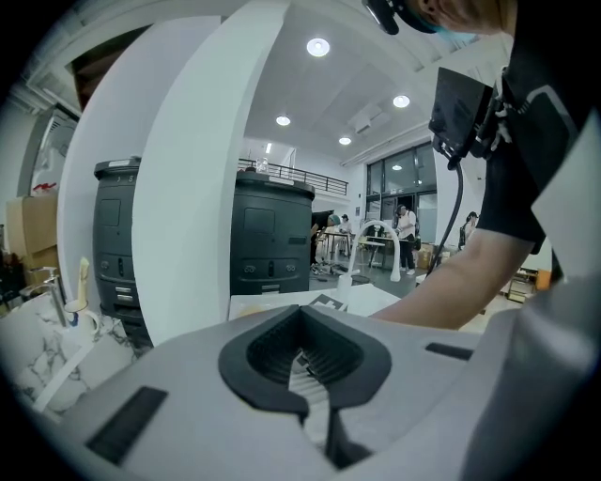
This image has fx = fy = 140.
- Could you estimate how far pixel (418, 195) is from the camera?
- 13.0 ft
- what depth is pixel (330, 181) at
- 21.5 ft
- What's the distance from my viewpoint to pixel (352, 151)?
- 19.8 ft
